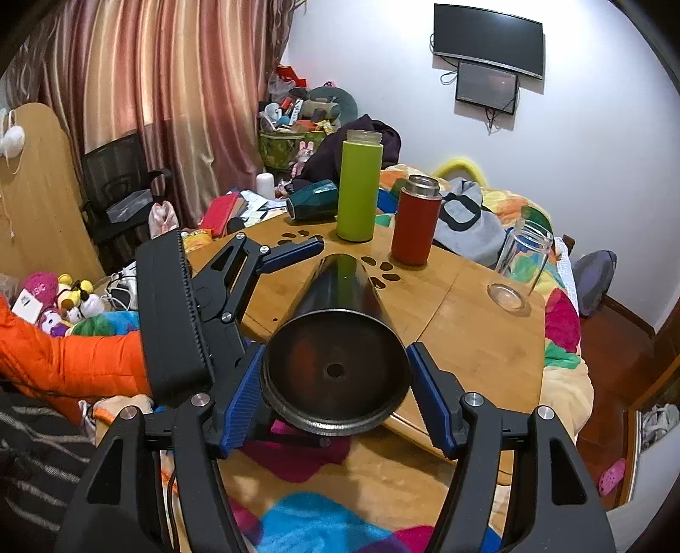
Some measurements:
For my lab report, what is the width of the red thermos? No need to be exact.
Roughly 2 inches.
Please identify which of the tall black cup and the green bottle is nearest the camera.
The closer one is the tall black cup.
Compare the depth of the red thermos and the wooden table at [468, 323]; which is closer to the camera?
That would be the wooden table.
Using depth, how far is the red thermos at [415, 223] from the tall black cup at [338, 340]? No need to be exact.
Straight line: 11 inches.
